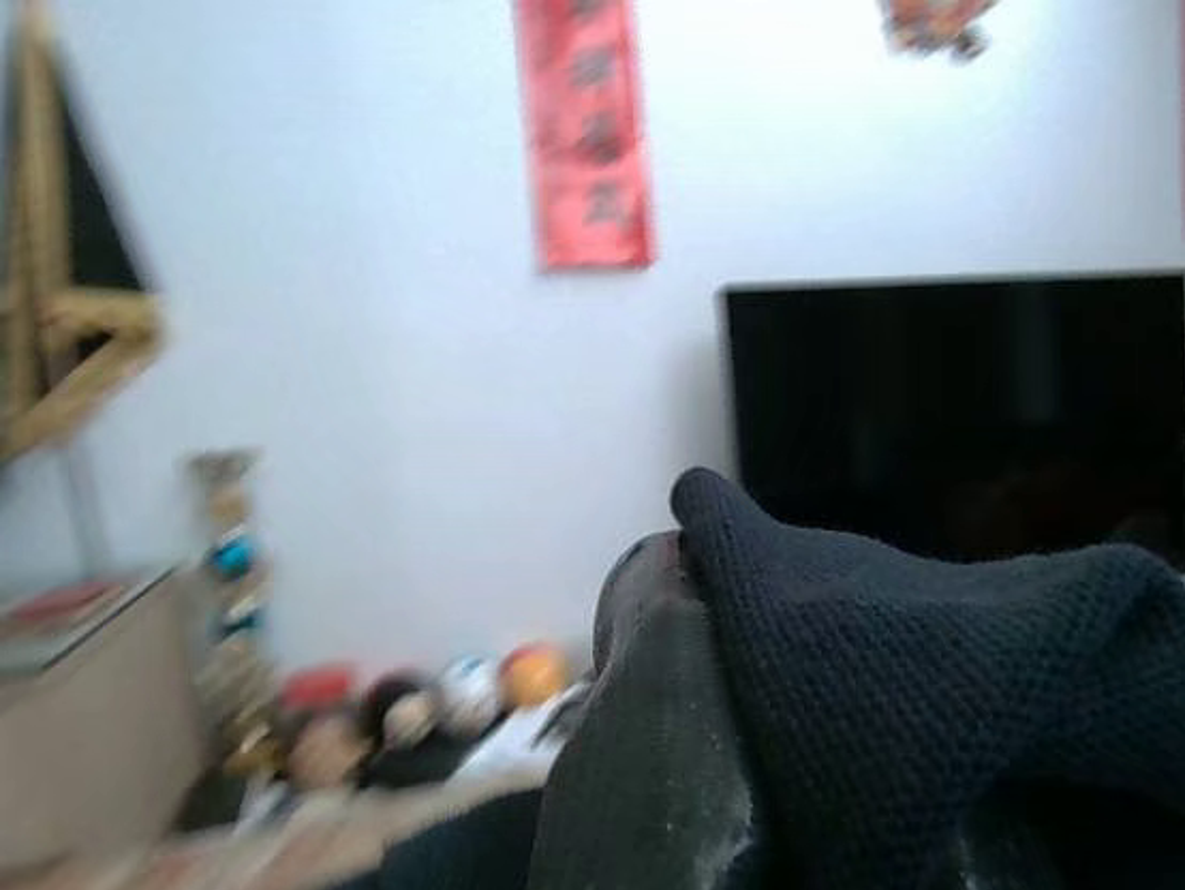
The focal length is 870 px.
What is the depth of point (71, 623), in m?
0.826
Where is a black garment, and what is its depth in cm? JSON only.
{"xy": [901, 685], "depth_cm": 5.9}
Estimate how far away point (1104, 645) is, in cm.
6.4
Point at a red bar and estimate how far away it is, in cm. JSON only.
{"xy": [591, 191], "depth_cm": 127.5}
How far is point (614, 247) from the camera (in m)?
1.297
